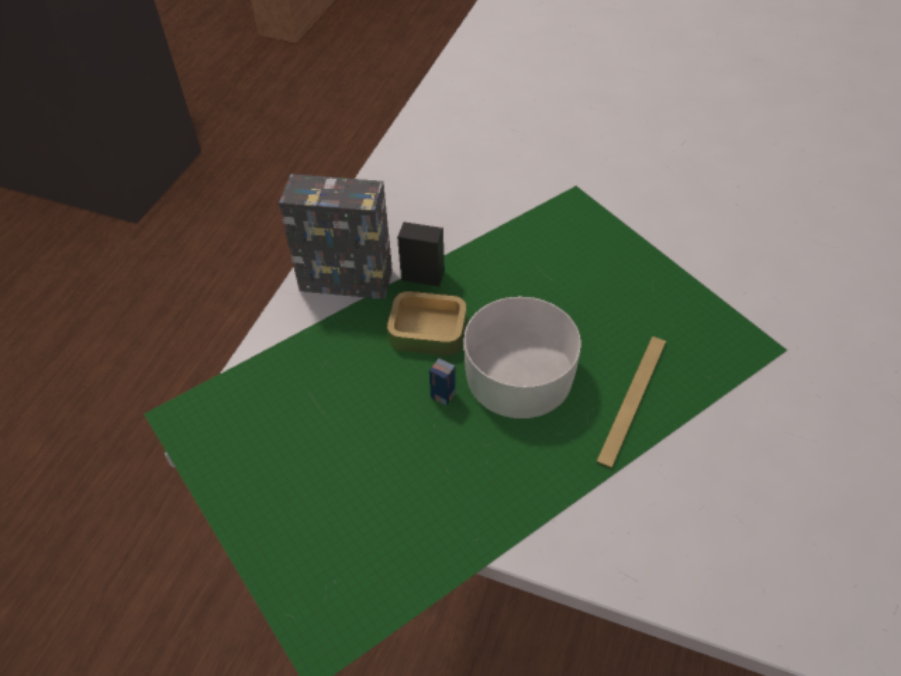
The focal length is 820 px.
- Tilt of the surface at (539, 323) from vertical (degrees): 3 degrees
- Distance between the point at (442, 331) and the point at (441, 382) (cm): 10.8 cm
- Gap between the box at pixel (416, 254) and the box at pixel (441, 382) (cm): 15.8 cm
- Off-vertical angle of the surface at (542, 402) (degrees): 3 degrees
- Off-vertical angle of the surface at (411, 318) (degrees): 90 degrees
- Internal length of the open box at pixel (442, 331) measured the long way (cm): 7.5 cm
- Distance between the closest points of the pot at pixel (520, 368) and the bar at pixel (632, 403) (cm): 6.1 cm
